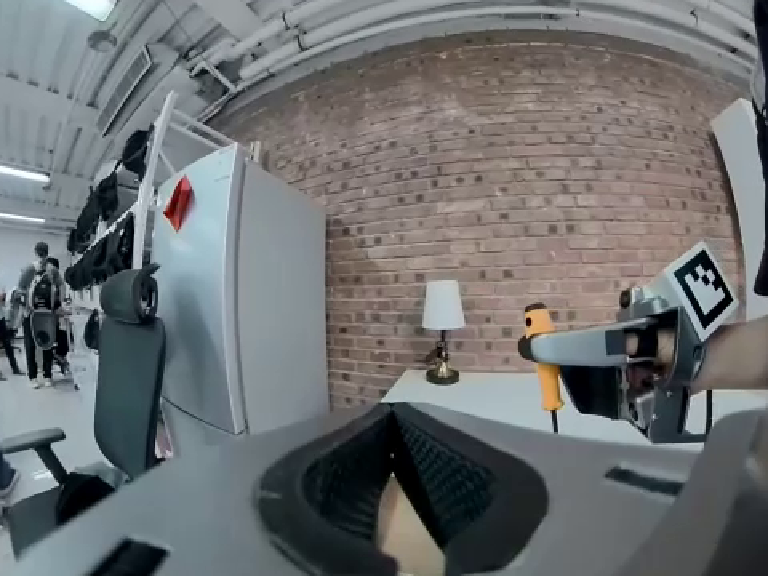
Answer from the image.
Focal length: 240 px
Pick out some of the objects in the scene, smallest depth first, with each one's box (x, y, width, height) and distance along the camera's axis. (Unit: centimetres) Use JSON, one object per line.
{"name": "red cloth", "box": [163, 176, 31, 56], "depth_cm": 62.4}
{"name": "white refrigerator", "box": [150, 146, 178, 308], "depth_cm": 64.4}
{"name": "table lamp", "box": [422, 280, 44, 106], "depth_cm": 85.6}

